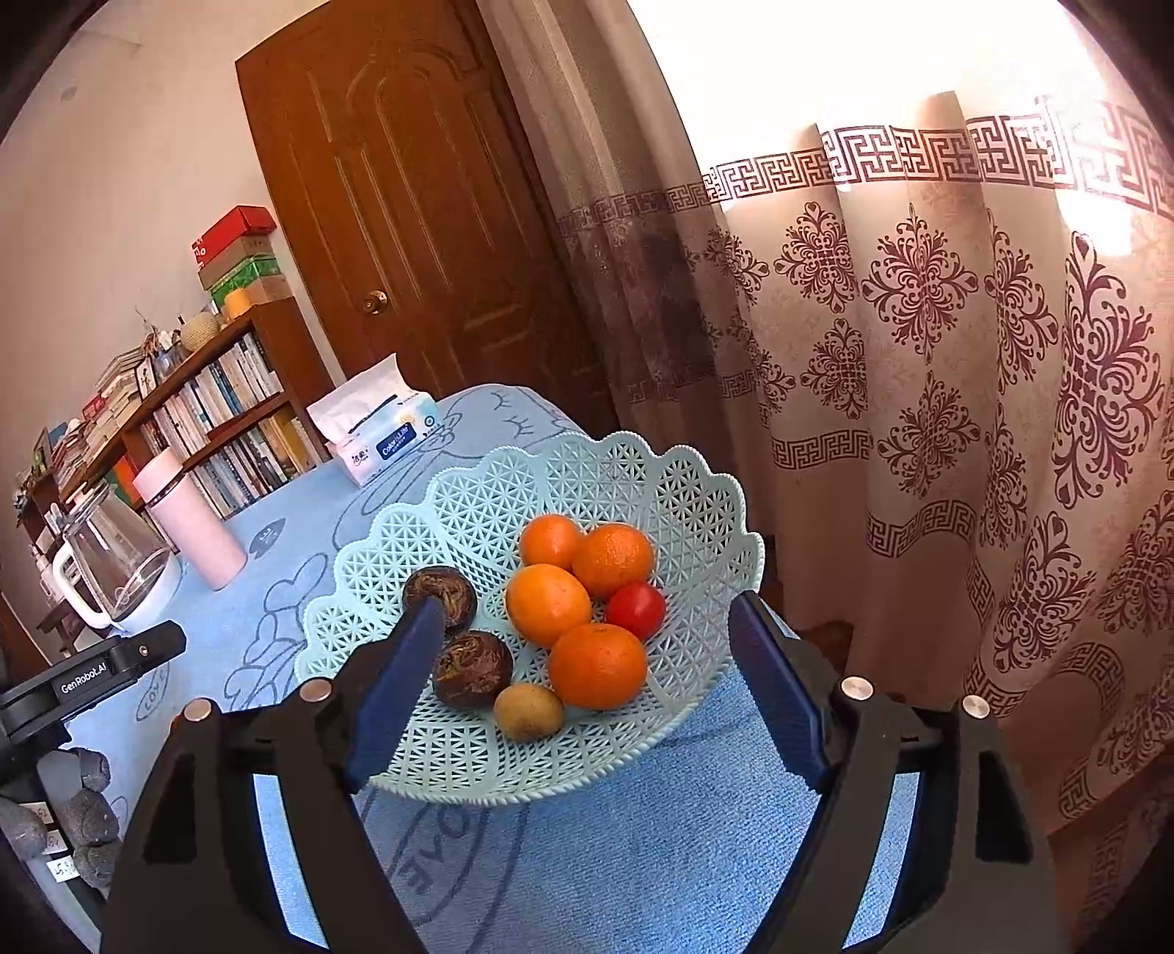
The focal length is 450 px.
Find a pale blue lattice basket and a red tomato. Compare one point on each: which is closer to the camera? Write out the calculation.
Pale blue lattice basket: pixel (470, 518), depth ≈ 27.2 cm
Red tomato: pixel (633, 607), depth ≈ 18.7 cm
Depths: 18.7 < 27.2
Closer to the camera: red tomato
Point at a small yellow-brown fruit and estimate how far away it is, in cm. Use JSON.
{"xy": [527, 713], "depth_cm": 15.6}
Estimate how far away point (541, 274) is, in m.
1.20
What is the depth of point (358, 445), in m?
0.44
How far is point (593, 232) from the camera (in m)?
0.82
